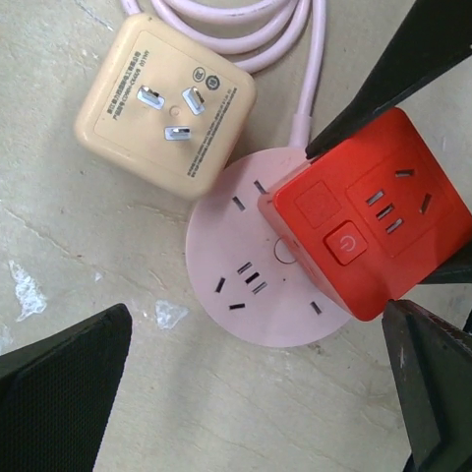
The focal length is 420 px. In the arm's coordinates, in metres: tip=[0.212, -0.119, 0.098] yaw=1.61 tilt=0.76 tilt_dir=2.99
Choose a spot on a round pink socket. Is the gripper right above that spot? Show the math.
Round pink socket: pixel (258, 295)
Where the gripper would land: (247, 277)
Gap right in the image ≈ 0.006 m
Gap up in the image ≈ -0.009 m
Image right, in the arm's axes = (cos(yaw), sin(yaw)) = (cos(1.61), sin(1.61)) = (-0.039, 0.999)
Image up, in the arm's axes = (-sin(yaw), cos(yaw)) = (-0.999, -0.039)
Move = gap right × image right + gap up × image up = 0.006 × (-0.039, 0.999) + (-0.009) × (-0.999, -0.039) = (0.009, 0.006) m
Target = tip + move = (0.212, -0.119) + (0.009, 0.006) = (0.221, -0.113) m
Length of the move = √(0.009² + 0.006²) = 0.011 m
Lined up (within 0.02 m)? 0.011 < 0.02, so yes
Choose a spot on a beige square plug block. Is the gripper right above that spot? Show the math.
Beige square plug block: pixel (168, 103)
Where the gripper would land: (247, 277)
Gap right in the image ≈ -0.033 m
Gap up in the image ≈ 0.074 m
Image right, in the arm's axes = (cos(yaw), sin(yaw)) = (cos(1.61), sin(1.61)) = (-0.039, 0.999)
Image up, in the arm's axes = (-sin(yaw), cos(yaw)) = (-0.999, -0.039)
Move = gap right × image right + gap up × image up = -0.033 × (-0.039, 0.999) + 0.074 × (-0.999, -0.039) = (-0.073, -0.036) m
Target = tip + move = (0.212, -0.119) + (-0.073, -0.036) = (0.139, -0.155) m
Length of the move = √((-0.073)² + (-0.036)²) = 0.081 m
Lined up (within 0.02 m)? 0.081 ≥ 0.02, so no
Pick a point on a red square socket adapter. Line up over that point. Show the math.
Red square socket adapter: pixel (371, 220)
Where the gripper would land: (247, 277)
Gap right in the image ≈ 0.038 m
Gap up in the image ≈ 0.031 m
Image right, in the arm's axes = (cos(yaw), sin(yaw)) = (cos(1.61), sin(1.61)) = (-0.039, 0.999)
Image up, in the arm's axes = (-sin(yaw), cos(yaw)) = (-0.999, -0.039)
Move = gap right × image right + gap up × image up = 0.038 × (-0.039, 0.999) + 0.031 × (-0.999, -0.039) = (-0.032, 0.037) m
Target = tip + move = (0.212, -0.119) + (-0.032, 0.037) = (0.180, -0.082) m
Length of the move = √((-0.032)² + 0.037²) = 0.049 m
Lined up already (within 0.02 m)? 0.049 ≥ 0.02, so no
